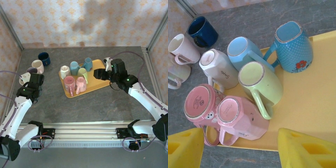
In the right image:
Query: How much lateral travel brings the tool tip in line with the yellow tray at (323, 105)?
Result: Right by 6.7 inches.
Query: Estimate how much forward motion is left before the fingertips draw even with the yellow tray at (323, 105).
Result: About 6.4 inches.
